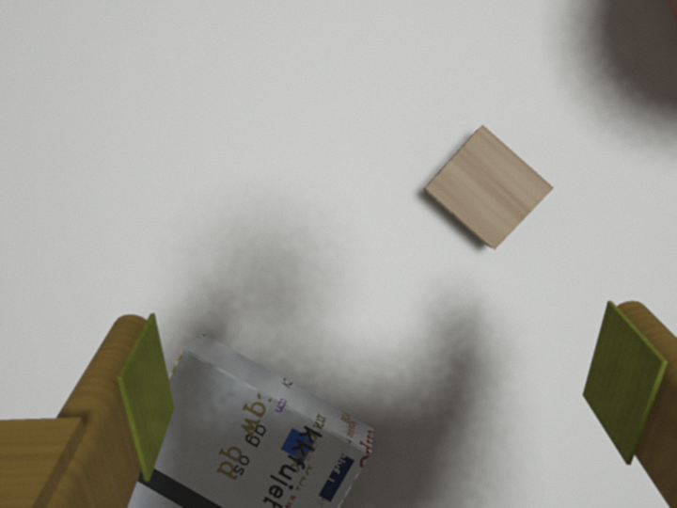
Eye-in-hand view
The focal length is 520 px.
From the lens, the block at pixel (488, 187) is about 181 mm away.
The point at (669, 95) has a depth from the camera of 186 mm.
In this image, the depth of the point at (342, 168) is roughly 201 mm.
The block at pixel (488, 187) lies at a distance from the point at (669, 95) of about 75 mm.
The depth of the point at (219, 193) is 208 mm.
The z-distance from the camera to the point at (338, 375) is 211 mm.
